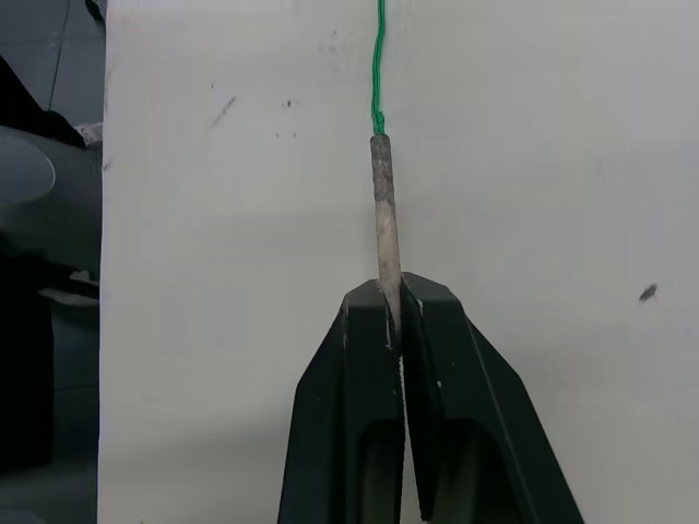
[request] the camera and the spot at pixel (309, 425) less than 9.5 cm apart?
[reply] yes
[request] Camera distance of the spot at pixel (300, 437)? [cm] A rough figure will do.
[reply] 6 cm
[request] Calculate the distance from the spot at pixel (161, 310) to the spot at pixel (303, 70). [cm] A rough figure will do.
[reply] 10 cm
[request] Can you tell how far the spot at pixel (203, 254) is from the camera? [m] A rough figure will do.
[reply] 0.14 m
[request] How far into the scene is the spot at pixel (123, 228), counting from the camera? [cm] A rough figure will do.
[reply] 14 cm
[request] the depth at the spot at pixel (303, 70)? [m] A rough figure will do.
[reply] 0.17 m
